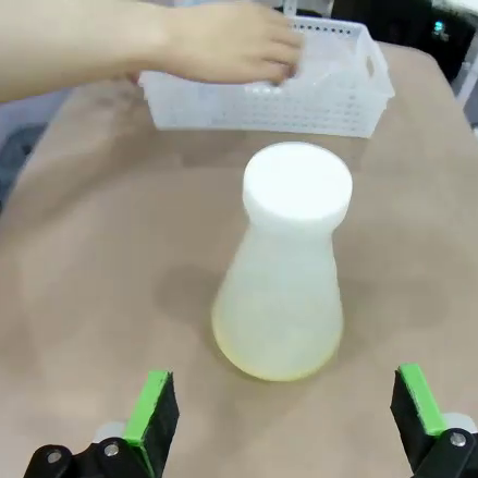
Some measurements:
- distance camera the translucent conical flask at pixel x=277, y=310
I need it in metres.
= 0.227
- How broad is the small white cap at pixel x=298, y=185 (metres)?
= 0.050
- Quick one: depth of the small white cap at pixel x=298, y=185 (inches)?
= 7.1
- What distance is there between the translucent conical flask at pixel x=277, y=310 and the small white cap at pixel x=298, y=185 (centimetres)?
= 7.9
